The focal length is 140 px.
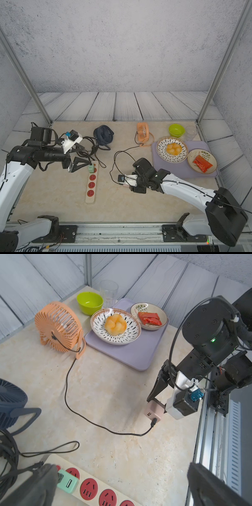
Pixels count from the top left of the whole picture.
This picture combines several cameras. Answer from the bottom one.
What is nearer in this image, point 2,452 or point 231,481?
point 2,452

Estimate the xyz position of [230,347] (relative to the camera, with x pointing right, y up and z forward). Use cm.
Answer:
(17.9, 5.2, 25.7)

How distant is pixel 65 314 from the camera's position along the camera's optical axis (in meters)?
0.398

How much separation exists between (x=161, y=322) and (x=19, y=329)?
0.575 meters

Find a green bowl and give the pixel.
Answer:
(89, 302)

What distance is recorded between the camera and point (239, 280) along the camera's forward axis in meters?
0.583

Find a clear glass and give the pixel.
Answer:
[108, 292]

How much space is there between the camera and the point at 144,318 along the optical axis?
63.1 centimetres

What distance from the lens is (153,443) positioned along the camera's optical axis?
388 millimetres

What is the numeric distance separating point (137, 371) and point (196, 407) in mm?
282

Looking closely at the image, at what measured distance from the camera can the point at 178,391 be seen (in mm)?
261

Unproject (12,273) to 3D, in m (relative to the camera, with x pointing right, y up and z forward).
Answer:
(-0.355, 0.308, 0.432)

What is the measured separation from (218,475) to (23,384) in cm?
58.8

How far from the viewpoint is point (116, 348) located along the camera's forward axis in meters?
0.540

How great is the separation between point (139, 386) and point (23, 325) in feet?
1.580

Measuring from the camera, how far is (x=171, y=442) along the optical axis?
15.75 inches

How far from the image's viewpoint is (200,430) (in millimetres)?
438

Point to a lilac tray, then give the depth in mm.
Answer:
[129,355], 535 mm

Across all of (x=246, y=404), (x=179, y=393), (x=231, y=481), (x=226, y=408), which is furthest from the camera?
(x=246, y=404)

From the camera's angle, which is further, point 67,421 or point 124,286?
point 124,286
